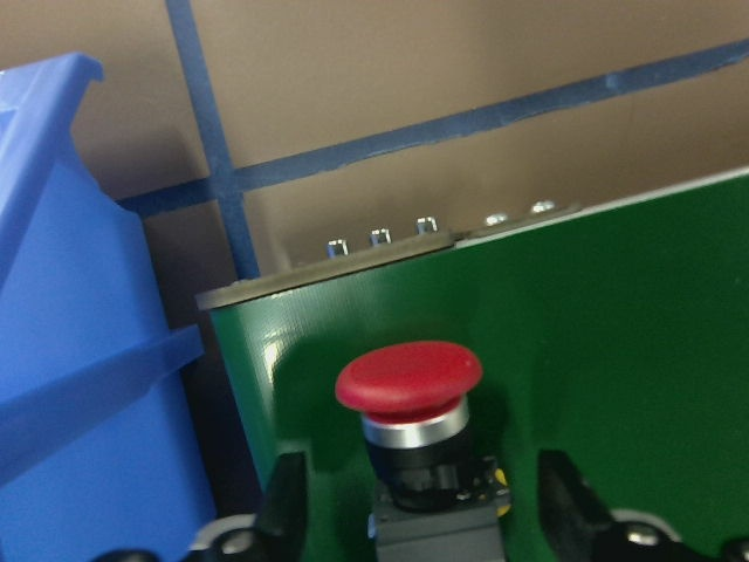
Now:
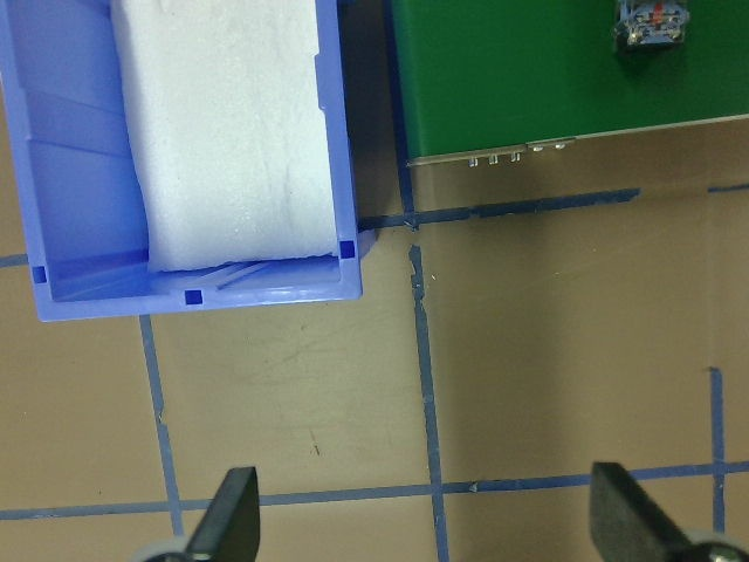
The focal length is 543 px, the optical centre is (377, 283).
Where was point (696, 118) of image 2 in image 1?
out of view
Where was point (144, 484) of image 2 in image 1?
out of view
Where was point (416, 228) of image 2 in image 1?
out of view
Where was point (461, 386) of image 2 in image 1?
out of view
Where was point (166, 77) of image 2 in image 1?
out of view
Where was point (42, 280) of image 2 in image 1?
out of view
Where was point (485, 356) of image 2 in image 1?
out of view
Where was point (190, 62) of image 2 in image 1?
out of view
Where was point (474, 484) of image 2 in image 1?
out of view
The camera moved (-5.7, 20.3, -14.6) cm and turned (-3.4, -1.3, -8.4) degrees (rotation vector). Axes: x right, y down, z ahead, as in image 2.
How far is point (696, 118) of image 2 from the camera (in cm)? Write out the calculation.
Match in image 1: out of view, so can't triangulate
Depth ≈ 35.8 cm
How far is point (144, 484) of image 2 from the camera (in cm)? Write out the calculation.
Match in image 1: out of view, so can't triangulate
Depth ≈ 49.8 cm
